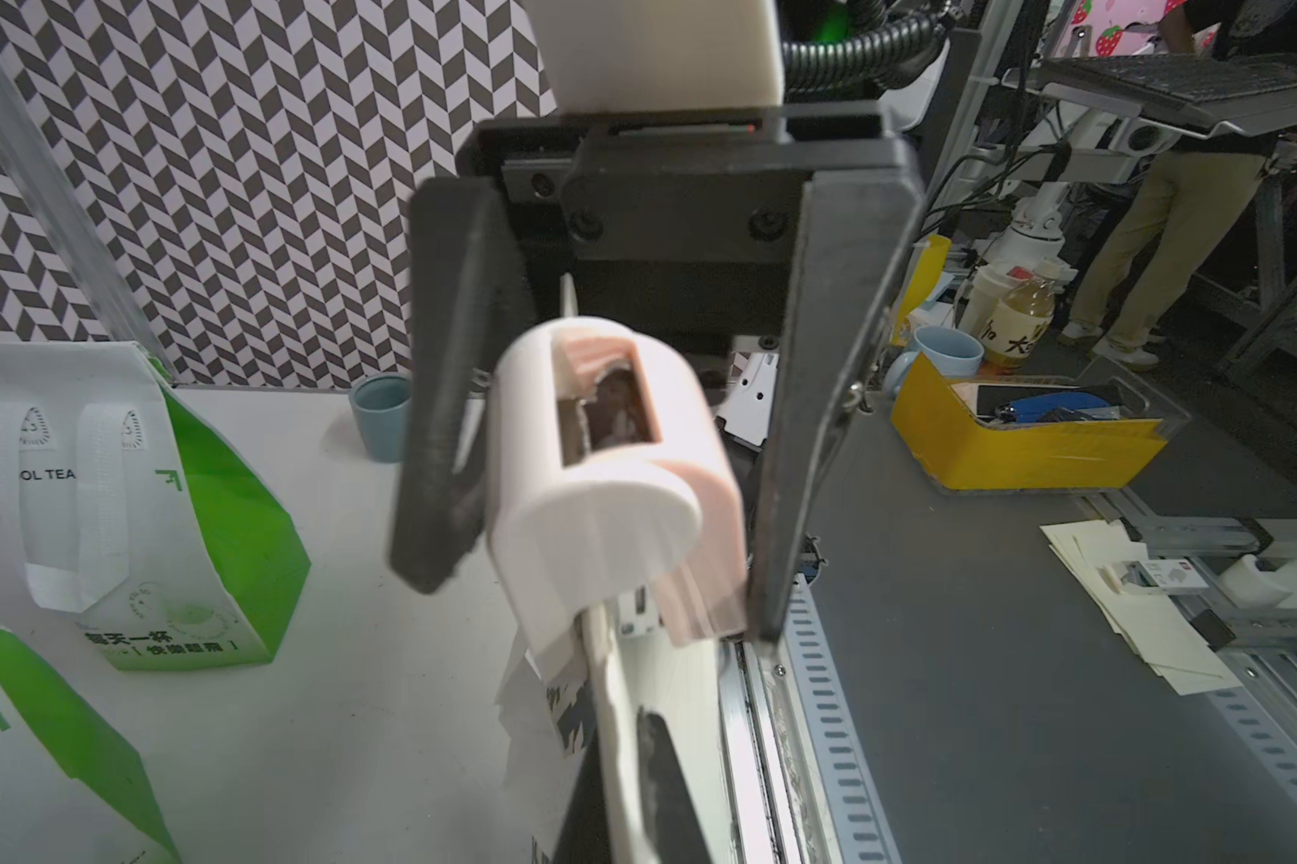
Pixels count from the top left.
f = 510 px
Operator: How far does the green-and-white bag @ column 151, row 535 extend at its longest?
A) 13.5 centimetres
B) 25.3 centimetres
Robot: B) 25.3 centimetres
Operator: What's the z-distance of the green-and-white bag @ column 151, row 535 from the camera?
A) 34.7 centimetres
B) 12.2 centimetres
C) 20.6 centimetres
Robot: A) 34.7 centimetres
